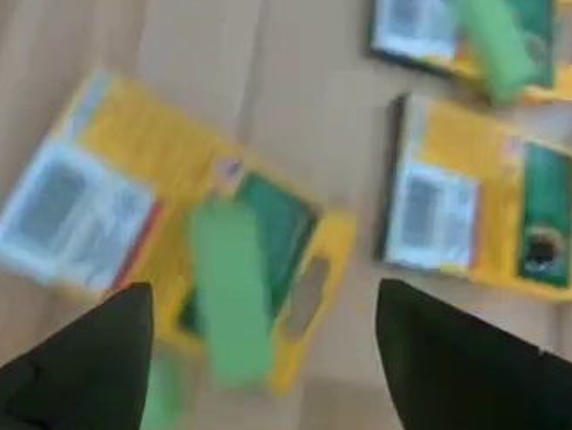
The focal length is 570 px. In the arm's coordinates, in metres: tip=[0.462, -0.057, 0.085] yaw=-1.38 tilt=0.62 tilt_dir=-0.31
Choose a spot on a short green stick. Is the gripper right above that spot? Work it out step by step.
Short green stick: pixel (228, 295)
Spot straight below the gripper: (167, 306)
Error right in the image ~ 0.019 m
Error up in the image ~ 0.003 m
Image right, in the arm's axes = (cos(yaw), sin(yaw)) = (cos(-1.38), sin(-1.38)) = (0.190, -0.982)
Image up, in the arm's axes = (-sin(yaw), cos(yaw)) = (0.982, 0.190)
Move = error right * image right + error up * image up = 0.019 * (0.190, -0.982) + 0.003 * (0.982, 0.190) = (0.007, -0.018) m
Goal = tip + move = (0.462, -0.057) + (0.007, -0.018) = (0.469, -0.075) m
Distance to move = sqrt(0.007**2 + (-0.018)**2) = 0.019 m
Lined up (within 0.02 m)? 0.019 < 0.02, so yes
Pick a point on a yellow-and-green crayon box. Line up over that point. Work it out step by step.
Yellow-and-green crayon box: pixel (85, 207)
Spot straight below the gripper: (167, 306)
Error right in the image ~ -0.028 m
Error up in the image ~ 0.032 m
Image right, in the arm's axes = (cos(yaw), sin(yaw)) = (cos(-1.38), sin(-1.38)) = (0.190, -0.982)
Image up, in the arm's axes = (-sin(yaw), cos(yaw)) = (0.982, 0.190)
Move = error right * image right + error up * image up = -0.028 * (0.190, -0.982) + 0.032 * (0.982, 0.190) = (0.026, 0.034) m
Goal = tip + move = (0.462, -0.057) + (0.026, 0.034) = (0.488, -0.023) m
Distance to move = sqrt(0.026**2 + 0.034**2) = 0.043 m
Already lined up (within 0.02 m)? 0.043 >= 0.02, so no
